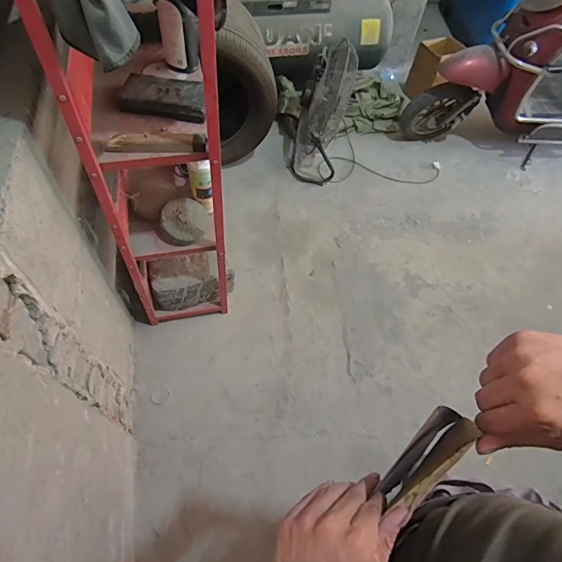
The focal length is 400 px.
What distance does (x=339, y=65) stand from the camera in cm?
168.7

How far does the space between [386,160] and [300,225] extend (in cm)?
63.9

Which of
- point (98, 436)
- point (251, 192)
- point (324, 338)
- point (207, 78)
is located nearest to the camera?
point (207, 78)

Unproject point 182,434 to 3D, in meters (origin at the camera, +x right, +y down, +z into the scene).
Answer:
(-0.320, 0.489, 1.305)

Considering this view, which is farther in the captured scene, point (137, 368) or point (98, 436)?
point (137, 368)

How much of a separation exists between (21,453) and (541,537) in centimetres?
68.1

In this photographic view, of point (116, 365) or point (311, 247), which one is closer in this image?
point (116, 365)

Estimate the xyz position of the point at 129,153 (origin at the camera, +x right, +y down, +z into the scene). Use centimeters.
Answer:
(-34.6, -29.2, 87.8)

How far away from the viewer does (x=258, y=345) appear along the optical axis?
1.492 metres

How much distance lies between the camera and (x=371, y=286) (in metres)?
1.648

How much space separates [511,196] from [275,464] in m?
1.682

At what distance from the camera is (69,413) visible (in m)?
0.824

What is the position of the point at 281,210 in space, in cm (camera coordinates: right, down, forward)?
(-0.2, -33.1, 184.6)

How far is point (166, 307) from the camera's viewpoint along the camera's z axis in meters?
1.451

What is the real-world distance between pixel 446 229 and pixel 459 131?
0.716 metres

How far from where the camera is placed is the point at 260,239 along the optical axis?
1723 millimetres

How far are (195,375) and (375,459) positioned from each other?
0.644 metres

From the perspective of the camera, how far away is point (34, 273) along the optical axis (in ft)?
2.435

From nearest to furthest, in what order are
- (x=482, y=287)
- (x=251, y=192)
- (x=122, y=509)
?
(x=122, y=509), (x=482, y=287), (x=251, y=192)

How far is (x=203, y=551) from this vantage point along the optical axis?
3.736ft

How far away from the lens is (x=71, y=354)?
896 millimetres

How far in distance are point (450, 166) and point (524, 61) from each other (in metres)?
0.542
